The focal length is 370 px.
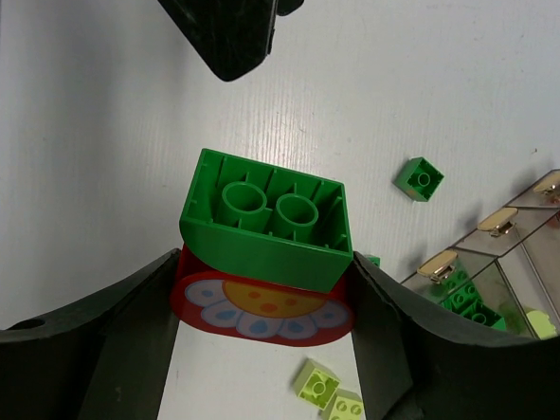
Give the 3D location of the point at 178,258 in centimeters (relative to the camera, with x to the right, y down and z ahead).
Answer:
(-3.7, 1.7, 13.4)

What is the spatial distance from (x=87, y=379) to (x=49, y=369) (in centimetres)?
1.4

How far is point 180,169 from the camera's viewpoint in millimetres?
331

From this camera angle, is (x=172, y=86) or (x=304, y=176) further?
(x=172, y=86)

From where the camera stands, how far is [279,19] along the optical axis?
13.56 inches

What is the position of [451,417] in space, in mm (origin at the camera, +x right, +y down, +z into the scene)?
(29, 35, 61)

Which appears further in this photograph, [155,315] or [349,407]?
[349,407]

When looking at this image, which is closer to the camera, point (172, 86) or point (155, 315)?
point (155, 315)

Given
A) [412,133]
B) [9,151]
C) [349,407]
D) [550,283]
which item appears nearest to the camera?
[9,151]

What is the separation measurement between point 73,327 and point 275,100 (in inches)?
11.97

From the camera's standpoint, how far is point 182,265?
0.12 meters

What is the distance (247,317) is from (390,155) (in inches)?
11.56

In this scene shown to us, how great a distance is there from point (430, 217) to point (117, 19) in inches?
13.71

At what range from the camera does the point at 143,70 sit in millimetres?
321

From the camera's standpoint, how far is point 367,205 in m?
0.37

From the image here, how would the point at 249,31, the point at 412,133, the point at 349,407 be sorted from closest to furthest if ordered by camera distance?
the point at 249,31, the point at 349,407, the point at 412,133

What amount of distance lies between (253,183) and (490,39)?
0.40m

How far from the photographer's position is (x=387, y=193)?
37.6 cm

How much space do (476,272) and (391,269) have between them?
81mm

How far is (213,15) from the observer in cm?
8.0

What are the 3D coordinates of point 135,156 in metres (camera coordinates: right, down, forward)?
(-0.125, -0.046, 0.322)

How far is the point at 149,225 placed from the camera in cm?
32.6

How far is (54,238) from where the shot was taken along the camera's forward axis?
1.017ft
